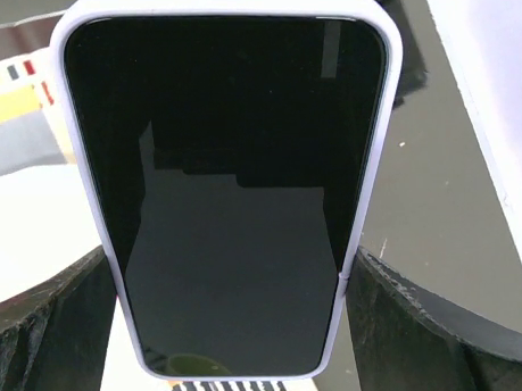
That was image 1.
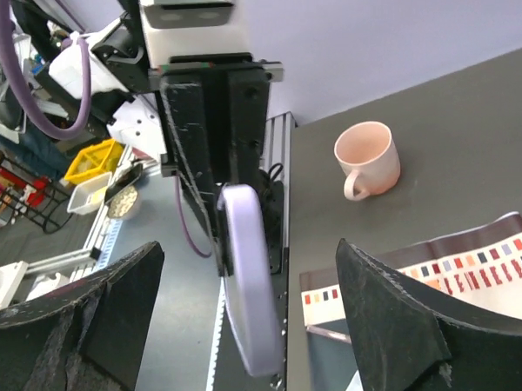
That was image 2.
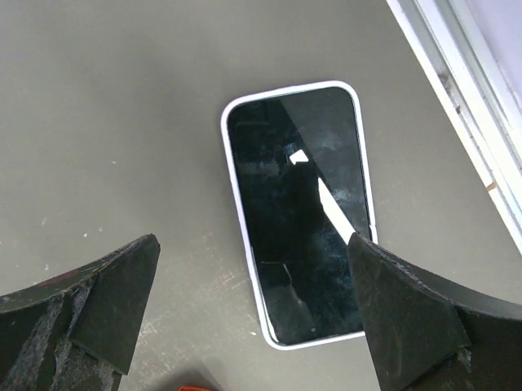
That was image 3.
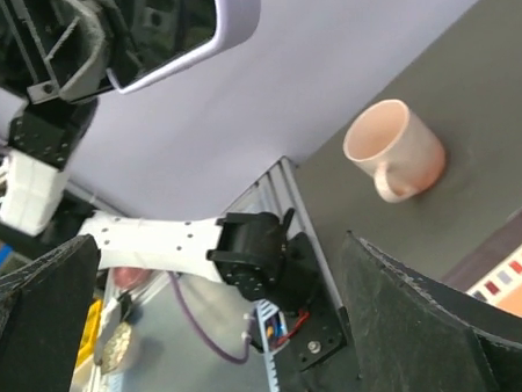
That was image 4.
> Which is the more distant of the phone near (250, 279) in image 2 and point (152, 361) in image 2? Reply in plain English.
Farther: point (152, 361) in image 2
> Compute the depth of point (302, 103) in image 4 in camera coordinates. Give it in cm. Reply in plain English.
About 78.6 cm.
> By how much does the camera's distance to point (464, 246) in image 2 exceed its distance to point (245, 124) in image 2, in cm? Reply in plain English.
24.8 cm farther.
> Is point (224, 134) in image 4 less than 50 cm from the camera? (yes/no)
No.
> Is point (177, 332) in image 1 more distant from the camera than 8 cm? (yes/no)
Yes.
